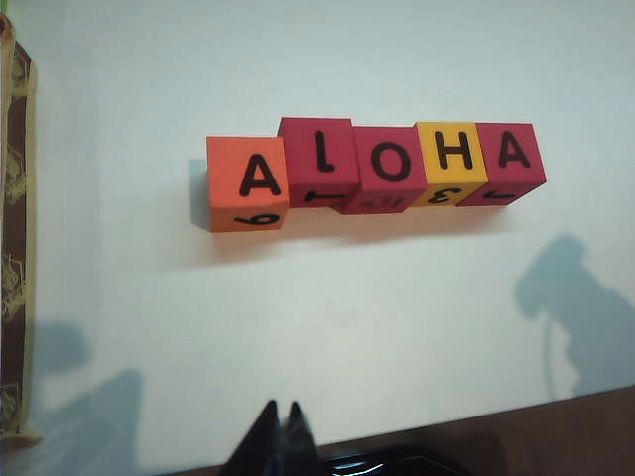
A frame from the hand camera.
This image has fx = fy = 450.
- distance camera the point at (130, 399)
No need to be exact.
- 287 mm
- Quick one: the point at (238, 378) or the point at (421, 83), which is farther out from the camera?
- the point at (421, 83)
- What depth would a depth sensor at the camera report for the blocks at (372, 165)? No need to be exact.
- 320 mm
- Which sits in front relative to the camera, the point at (154, 367) or the point at (373, 67)?
- the point at (154, 367)
- Guess how far the point at (177, 307) is from the lens. No need to be exact.
- 309 mm
- What's the distance between the point at (177, 307) and the blocks at (372, 165)? No need to be exact.
- 168 mm
